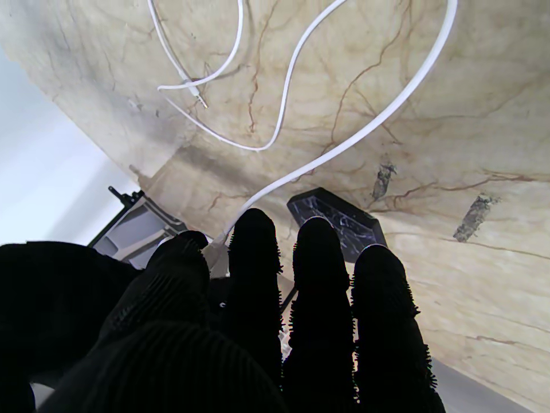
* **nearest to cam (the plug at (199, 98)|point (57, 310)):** point (57, 310)
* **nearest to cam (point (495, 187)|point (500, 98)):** point (500, 98)
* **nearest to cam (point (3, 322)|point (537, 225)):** point (3, 322)
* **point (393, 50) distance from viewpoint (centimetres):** 14
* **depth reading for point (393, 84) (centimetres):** 15
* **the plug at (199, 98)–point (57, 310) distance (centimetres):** 19
